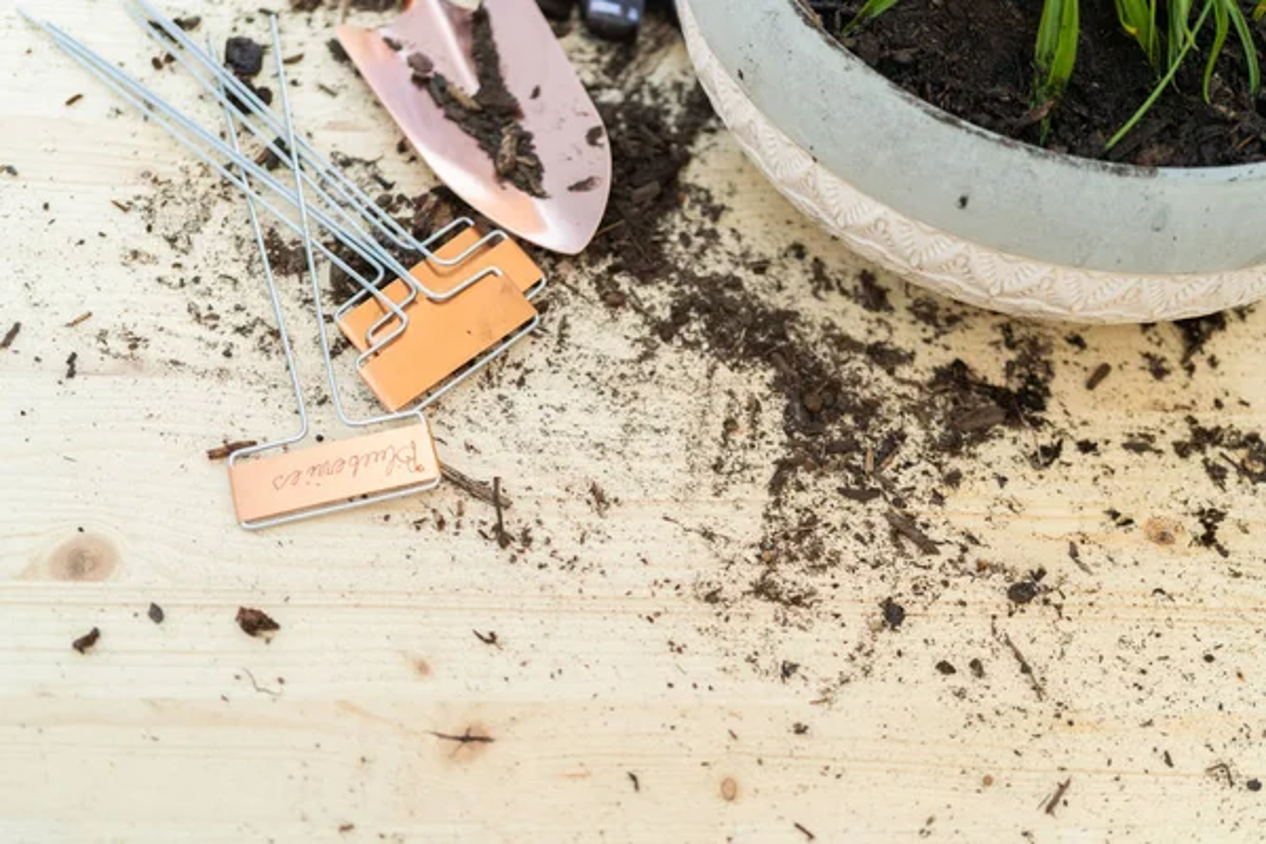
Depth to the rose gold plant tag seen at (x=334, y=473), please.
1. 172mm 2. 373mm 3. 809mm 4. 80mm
3
